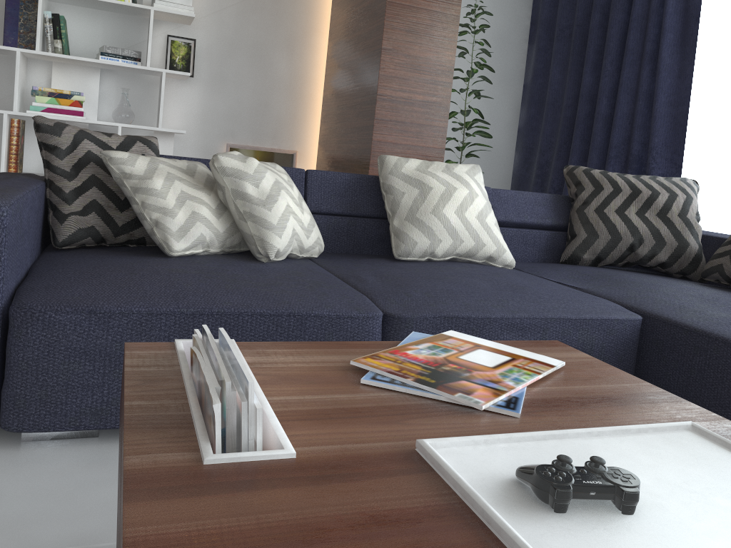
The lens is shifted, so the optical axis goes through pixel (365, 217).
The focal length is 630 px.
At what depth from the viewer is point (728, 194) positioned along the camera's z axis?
3296 mm

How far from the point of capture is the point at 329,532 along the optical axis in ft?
1.71

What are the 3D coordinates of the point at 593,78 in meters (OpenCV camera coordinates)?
(1.53, -0.93, 4.23)

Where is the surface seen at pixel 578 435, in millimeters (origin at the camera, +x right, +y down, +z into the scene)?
(256, 262, 759)

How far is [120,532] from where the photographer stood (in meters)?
0.54

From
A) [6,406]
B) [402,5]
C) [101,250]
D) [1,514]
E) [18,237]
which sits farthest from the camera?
[402,5]

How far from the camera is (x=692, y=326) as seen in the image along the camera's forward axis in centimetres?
173

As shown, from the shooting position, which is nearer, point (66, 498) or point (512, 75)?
point (66, 498)

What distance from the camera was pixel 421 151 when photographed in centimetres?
359

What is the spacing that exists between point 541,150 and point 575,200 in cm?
199

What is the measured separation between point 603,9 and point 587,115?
2.29 ft

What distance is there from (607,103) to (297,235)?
2807 mm

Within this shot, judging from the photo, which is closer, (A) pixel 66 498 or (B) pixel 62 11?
(A) pixel 66 498

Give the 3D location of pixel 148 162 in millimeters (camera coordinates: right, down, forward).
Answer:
(-664, -170, 1933)

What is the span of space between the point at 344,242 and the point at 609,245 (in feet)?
3.65

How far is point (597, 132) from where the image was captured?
161 inches

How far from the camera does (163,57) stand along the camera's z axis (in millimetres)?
4136

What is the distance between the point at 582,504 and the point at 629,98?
375 cm

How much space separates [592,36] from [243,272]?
3385 millimetres

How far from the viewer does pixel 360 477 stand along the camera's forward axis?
2.02ft

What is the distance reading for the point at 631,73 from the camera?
154 inches

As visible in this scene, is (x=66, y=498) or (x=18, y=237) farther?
(x=18, y=237)

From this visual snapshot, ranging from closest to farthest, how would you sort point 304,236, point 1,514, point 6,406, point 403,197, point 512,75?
1. point 1,514
2. point 6,406
3. point 304,236
4. point 403,197
5. point 512,75
